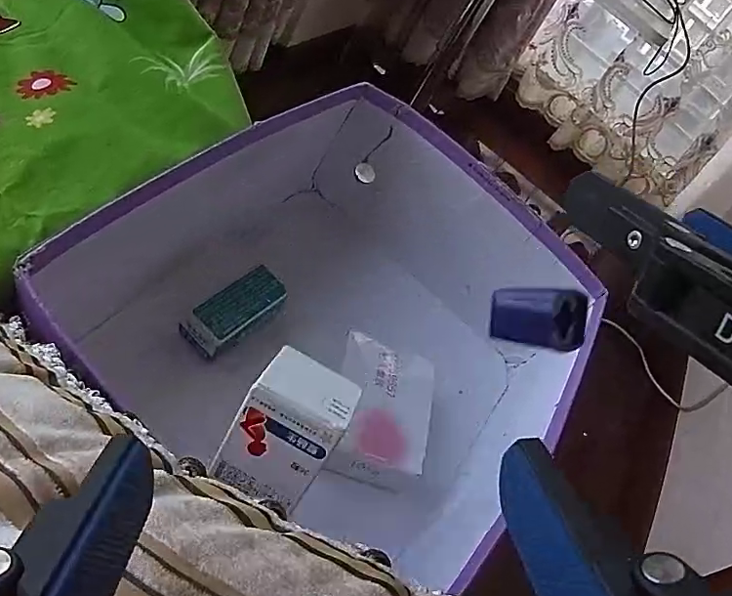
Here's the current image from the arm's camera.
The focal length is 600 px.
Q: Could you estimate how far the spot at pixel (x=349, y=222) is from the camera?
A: Approximately 19.8 inches
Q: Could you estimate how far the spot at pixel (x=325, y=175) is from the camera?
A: Approximately 19.5 inches
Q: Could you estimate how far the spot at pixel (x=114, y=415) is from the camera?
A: Approximately 7.3 inches
